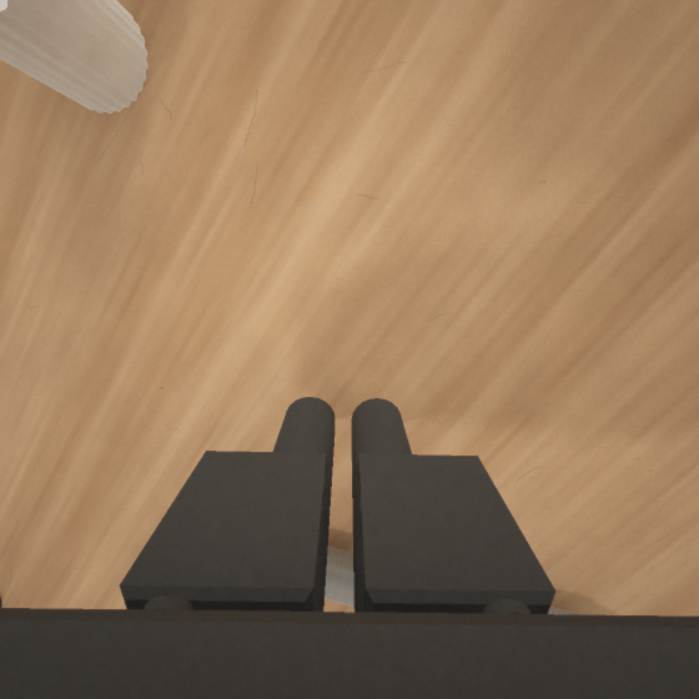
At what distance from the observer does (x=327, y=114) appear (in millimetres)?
84

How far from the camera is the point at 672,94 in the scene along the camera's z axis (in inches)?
2.98

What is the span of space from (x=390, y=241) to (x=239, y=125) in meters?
0.051

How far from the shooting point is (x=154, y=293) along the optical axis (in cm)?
10.1

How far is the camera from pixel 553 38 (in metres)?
0.076

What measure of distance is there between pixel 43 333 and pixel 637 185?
0.179 metres

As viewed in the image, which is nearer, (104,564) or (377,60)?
(377,60)

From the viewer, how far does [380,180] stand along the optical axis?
0.086 metres

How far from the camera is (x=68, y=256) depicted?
10.1cm

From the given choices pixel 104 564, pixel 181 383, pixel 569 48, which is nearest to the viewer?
pixel 569 48

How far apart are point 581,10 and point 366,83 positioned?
50mm

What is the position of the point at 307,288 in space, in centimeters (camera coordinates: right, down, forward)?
(-1.2, -1.8, 9.5)

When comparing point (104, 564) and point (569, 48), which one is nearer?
point (569, 48)

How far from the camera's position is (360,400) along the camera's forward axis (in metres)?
0.101

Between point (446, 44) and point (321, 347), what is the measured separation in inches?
3.23

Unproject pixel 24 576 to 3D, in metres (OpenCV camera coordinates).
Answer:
(-0.134, 0.093, 0.134)

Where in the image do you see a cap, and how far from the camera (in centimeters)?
[76,49], 7.1 centimeters

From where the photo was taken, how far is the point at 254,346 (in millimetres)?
101
